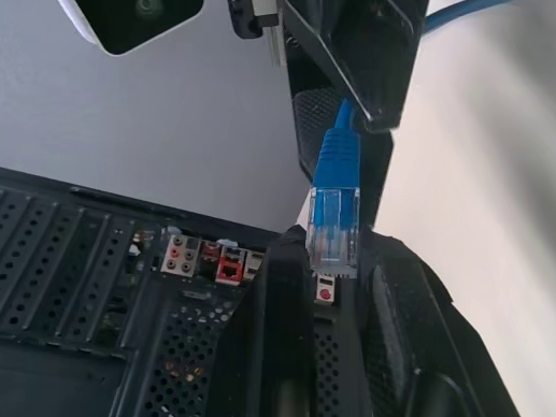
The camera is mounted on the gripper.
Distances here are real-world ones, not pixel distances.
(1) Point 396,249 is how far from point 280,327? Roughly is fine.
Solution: 1 inch
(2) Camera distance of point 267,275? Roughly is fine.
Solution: 3 inches
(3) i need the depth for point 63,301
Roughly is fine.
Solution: 12 inches
